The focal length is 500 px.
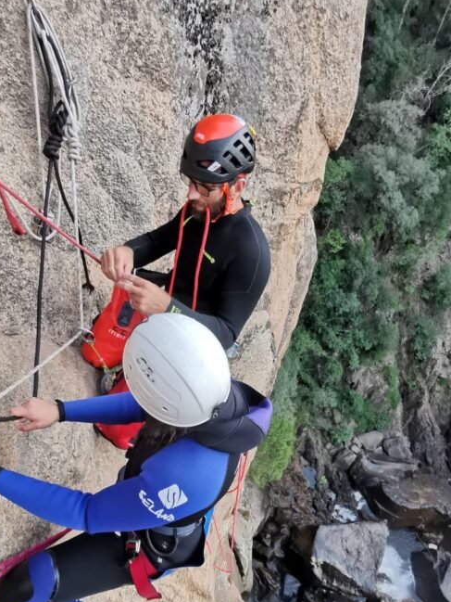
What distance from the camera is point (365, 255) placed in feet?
39.2

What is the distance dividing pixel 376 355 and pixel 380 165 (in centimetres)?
445

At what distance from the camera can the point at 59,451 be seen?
240 cm

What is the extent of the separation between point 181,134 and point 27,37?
136 cm

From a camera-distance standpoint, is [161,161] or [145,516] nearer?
[145,516]

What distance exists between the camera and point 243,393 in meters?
1.99

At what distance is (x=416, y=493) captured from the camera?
38.3 ft

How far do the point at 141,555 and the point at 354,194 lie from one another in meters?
11.0

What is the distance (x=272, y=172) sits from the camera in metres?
4.68

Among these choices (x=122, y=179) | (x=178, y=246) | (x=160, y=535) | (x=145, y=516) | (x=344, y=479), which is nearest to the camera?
(x=145, y=516)

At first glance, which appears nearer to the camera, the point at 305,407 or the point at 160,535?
the point at 160,535

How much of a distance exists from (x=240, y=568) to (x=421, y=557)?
5.47 meters

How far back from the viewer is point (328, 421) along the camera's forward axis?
12.0 m

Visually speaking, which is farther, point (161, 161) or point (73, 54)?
point (161, 161)

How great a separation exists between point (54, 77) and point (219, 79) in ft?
5.69

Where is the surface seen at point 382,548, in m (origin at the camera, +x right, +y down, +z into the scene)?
(3.23, 5.10, 9.69)

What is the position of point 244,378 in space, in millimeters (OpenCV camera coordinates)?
(185, 788, 4897)

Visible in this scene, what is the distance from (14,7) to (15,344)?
4.97 feet

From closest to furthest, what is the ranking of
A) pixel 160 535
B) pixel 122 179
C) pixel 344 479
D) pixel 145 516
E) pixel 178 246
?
pixel 145 516
pixel 160 535
pixel 178 246
pixel 122 179
pixel 344 479

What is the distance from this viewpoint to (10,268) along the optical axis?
8.19 ft

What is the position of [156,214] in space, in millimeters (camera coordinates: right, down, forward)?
(-479, -586, 3583)

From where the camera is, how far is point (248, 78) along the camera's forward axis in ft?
13.5

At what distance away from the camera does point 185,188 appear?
381cm
